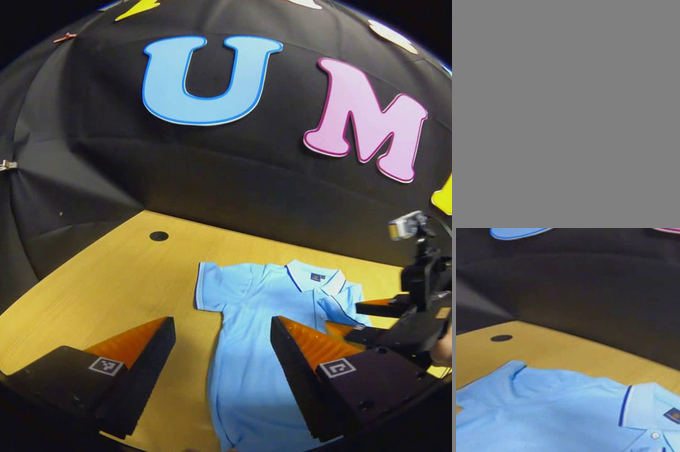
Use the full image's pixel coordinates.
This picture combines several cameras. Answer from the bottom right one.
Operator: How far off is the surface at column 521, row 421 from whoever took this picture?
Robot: 25.9 centimeters
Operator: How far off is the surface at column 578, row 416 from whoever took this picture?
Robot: 26.2 centimeters
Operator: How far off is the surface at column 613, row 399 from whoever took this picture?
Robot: 28.8 centimeters
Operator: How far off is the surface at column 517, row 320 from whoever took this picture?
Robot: 69.3 centimeters
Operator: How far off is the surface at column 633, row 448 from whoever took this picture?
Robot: 20.0 centimeters
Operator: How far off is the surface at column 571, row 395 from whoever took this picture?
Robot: 30.4 centimeters
